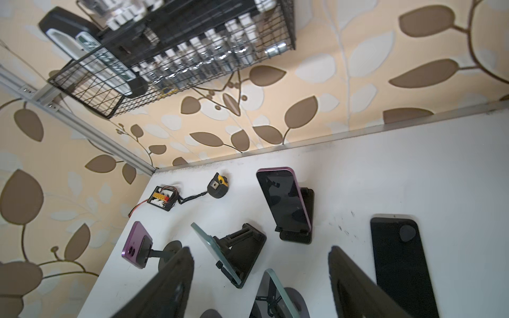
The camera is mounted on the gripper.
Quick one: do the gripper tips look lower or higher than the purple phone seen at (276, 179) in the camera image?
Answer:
Lower.
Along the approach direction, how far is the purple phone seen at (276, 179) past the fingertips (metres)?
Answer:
About 0.193m.
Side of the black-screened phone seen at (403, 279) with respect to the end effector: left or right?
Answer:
Right.
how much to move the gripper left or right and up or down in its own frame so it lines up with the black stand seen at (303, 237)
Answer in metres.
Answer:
Right 0.092m / down 0.228m.
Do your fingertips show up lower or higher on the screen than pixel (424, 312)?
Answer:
Higher.
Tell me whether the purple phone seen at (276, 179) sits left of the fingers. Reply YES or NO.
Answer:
NO.
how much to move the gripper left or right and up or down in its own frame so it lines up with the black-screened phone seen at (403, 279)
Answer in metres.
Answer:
Right 0.223m / down 0.200m.
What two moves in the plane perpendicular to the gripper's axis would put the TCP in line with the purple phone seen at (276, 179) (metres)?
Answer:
Right 0.030m / down 0.087m.
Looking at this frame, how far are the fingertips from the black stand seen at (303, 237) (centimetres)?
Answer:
About 31.6cm.
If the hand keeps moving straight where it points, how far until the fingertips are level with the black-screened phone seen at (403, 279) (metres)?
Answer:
About 0.100m.
